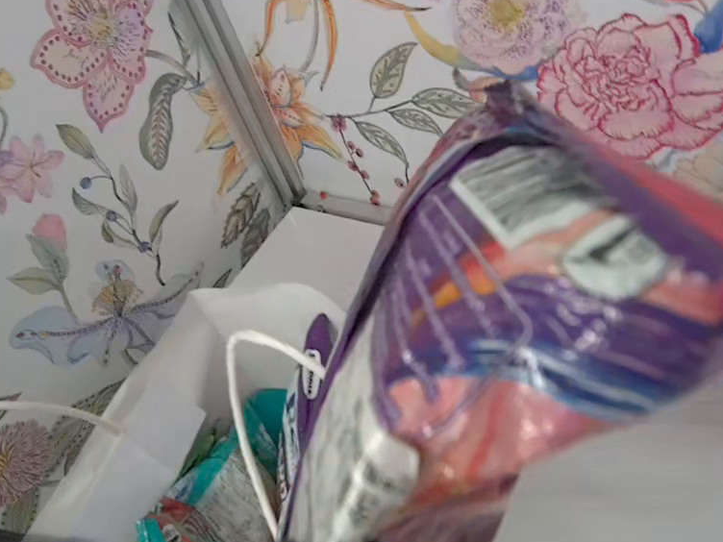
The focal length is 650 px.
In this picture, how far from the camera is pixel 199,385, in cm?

approx. 36.7cm

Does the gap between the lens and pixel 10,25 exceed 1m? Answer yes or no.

no

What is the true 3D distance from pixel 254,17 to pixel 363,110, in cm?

approx. 16.0cm

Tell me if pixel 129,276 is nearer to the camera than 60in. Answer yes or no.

yes

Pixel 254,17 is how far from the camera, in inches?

approx. 27.8in

